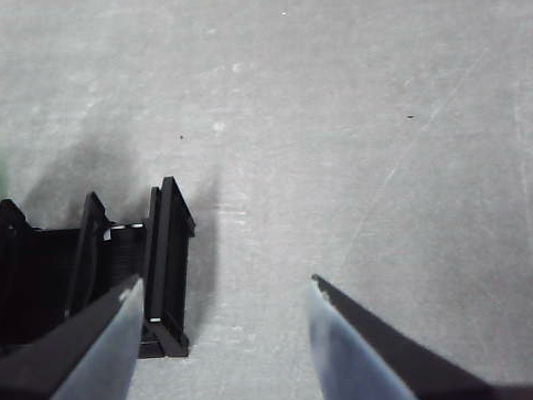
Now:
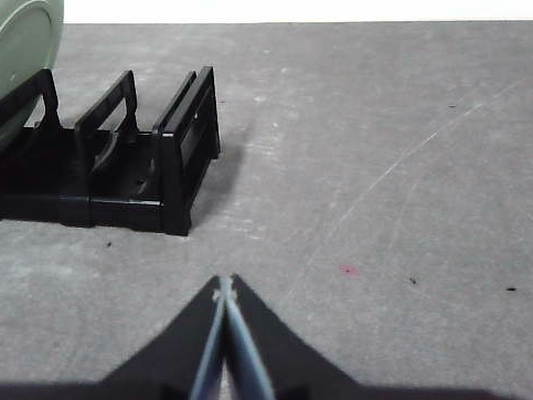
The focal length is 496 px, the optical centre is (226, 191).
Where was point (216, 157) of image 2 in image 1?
[193, 235]
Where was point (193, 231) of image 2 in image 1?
[192, 349]
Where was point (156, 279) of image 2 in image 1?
out of view
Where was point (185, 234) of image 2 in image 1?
[186, 355]
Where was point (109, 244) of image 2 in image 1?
hidden
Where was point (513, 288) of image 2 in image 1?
hidden
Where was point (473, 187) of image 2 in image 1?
[433, 250]
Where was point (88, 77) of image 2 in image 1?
[31, 110]
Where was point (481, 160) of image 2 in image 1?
[440, 207]
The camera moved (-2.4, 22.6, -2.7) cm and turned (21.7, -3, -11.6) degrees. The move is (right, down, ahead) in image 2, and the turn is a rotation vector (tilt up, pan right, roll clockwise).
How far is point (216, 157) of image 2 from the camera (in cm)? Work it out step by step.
In image 1: (193, 235)
Lens distortion: small
With the camera's turn undone = (193, 235) rotated by (-21.7, 3, 11.6) degrees = (187, 433)
Disparity in y = 433 - 157 = 276 px
Pixels from centre = 433 - 191 = 242 px
Depth = (focal length * move down - pixels from centre * move ahead) / disparity = (496 * 22.6 - 242 * (-2.7)) / 276 = (11209.6 - (-653.4)) / 276 = 11863 / 276 = 43.0 cm
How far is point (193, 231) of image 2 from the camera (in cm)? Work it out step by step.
In image 1: (192, 349)
Lens distortion: small
With the camera's turn undone = (192, 349) rotated by (-21.7, 3, 11.6) degrees = (154, 584)
Disparity in y = 584 - 231 = 353 px
Pixels from centre = 584 - 191 = 393 px
Depth = (focal length * move down - pixels from centre * move ahead) / disparity = (496 * 22.6 - 393 * (-2.7)) / 353 = (11209.6 - (-1061.1)) / 353 = 12270.7 / 353 = 34.8 cm
